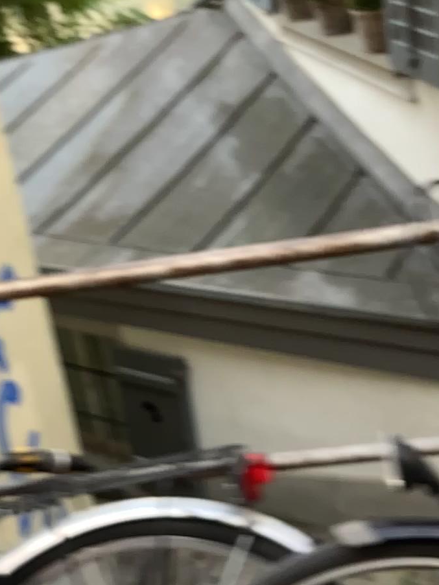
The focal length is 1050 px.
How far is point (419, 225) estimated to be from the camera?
1303mm

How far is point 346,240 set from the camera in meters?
1.32

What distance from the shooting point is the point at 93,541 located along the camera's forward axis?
146 cm

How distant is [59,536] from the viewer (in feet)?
4.79
